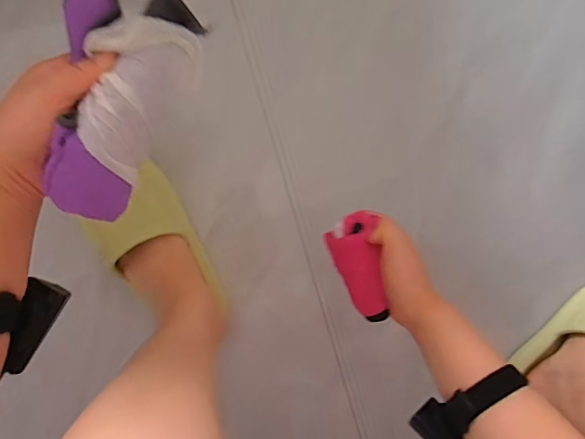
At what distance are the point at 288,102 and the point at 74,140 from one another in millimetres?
338

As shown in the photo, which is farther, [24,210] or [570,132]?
[570,132]

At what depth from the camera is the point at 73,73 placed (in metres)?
0.317

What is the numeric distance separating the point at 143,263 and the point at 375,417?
405 mm

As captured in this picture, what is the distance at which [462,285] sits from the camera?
64.2 cm

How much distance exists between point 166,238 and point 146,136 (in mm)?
206

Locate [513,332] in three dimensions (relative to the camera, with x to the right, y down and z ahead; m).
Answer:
(0.325, 0.166, 0.656)

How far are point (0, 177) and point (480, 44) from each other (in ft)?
1.965

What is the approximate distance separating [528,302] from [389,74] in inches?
15.36

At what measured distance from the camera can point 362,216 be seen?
0.444m

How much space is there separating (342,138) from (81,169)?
383 millimetres

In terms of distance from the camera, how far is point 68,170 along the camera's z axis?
31.5 cm

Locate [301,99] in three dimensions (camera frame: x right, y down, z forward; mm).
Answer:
(13, -158, 605)

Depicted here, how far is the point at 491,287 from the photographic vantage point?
649 millimetres

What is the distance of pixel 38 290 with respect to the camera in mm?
345

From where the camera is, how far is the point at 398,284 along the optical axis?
41.7cm

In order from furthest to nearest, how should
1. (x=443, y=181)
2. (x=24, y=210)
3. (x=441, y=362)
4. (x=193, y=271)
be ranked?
(x=443, y=181) → (x=193, y=271) → (x=441, y=362) → (x=24, y=210)

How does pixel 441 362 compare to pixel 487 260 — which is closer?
pixel 441 362

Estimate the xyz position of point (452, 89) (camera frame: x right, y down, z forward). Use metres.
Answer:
(0.224, -0.181, 0.634)

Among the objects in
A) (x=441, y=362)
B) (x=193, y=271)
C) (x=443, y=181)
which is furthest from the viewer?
(x=443, y=181)

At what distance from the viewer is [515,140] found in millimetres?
637

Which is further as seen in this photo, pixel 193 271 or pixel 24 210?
pixel 193 271

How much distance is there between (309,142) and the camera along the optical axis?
0.610 m
